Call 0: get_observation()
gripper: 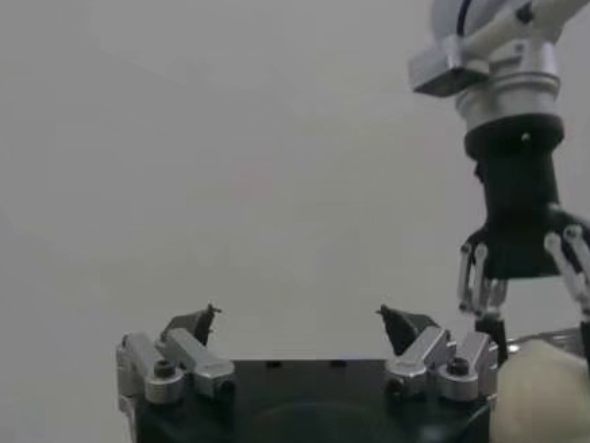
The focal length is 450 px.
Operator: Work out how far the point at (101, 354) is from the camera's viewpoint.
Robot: It's roughly 19.7 inches from the lens.
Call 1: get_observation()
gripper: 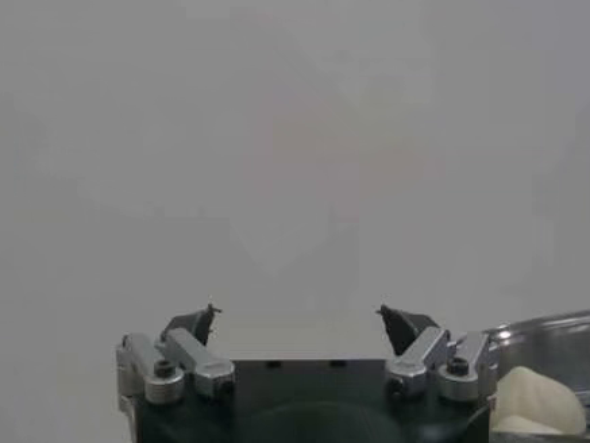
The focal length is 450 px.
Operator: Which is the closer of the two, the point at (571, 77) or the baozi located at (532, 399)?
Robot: The baozi located at (532, 399) is nearer.
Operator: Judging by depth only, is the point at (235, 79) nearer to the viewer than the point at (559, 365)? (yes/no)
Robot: no
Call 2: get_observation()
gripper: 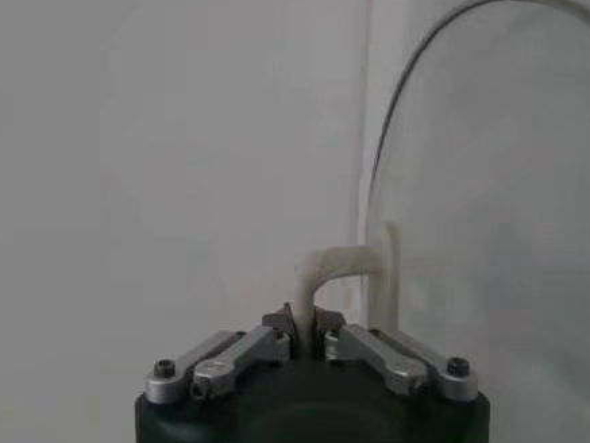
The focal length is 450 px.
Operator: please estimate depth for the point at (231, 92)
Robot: Somewhere near 17.6 inches.
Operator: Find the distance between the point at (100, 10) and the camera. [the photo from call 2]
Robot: Around 16.6 inches.
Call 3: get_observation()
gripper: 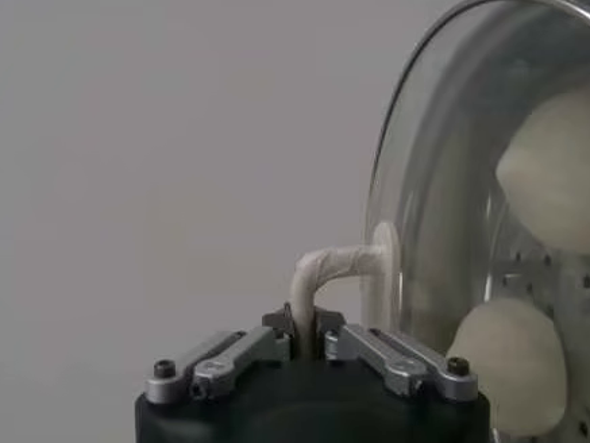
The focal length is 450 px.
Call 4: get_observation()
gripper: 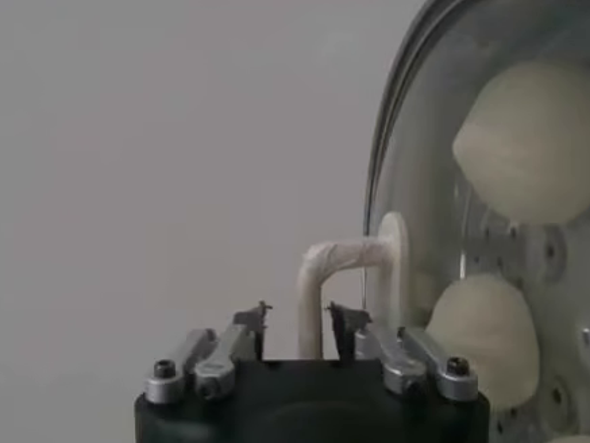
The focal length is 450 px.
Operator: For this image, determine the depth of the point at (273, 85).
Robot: Around 23.2 inches.
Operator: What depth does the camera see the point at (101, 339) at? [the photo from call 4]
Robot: I'd estimate 20.6 inches.
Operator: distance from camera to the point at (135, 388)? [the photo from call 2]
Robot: 18.2 inches or so.
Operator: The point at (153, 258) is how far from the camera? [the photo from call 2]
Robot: Roughly 17.8 inches from the viewpoint.
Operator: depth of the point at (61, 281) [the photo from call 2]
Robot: Its depth is about 17.2 inches.
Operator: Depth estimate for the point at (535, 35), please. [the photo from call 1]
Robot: Maybe 23.7 inches.
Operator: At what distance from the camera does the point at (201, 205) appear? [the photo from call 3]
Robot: That's 21.7 inches.
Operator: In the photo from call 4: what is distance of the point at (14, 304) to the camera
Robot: Around 20.3 inches.
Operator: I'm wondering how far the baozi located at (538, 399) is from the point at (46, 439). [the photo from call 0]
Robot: Close to 19.5 inches.
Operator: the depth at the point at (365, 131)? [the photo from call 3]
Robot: The point at (365, 131) sits about 23.2 inches away.
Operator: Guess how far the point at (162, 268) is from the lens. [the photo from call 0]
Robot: It's about 20.4 inches away.
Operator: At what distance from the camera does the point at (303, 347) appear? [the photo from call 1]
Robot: The point at (303, 347) sits about 21.6 inches away.
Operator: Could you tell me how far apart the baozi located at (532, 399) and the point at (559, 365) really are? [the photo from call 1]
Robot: ~3.0 inches
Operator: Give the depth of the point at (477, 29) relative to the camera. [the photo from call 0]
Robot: I'd say 12.3 inches.
